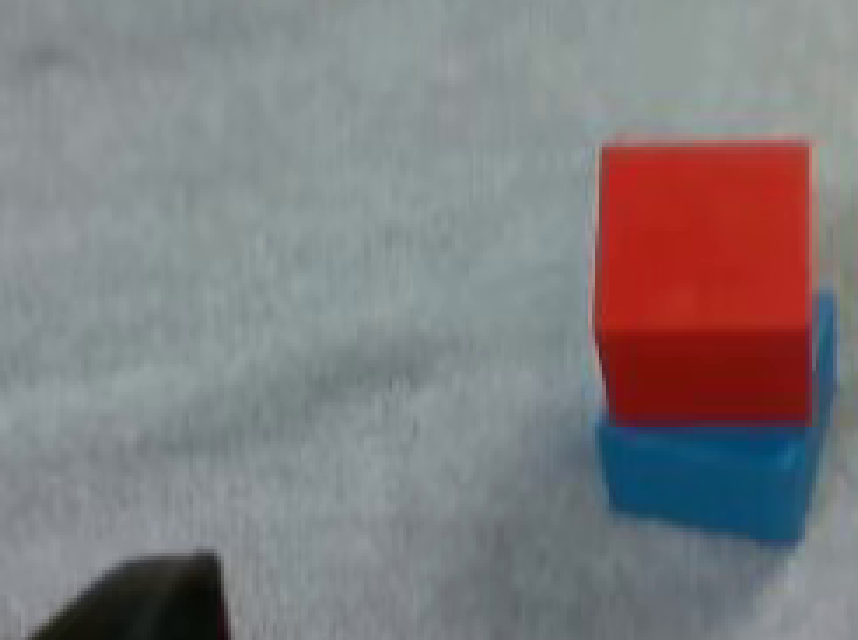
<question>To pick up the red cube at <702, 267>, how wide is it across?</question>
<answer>38 millimetres.</answer>
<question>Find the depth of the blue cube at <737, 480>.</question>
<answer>416 millimetres.</answer>
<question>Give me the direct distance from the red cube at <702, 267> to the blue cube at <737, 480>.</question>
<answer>53 millimetres.</answer>
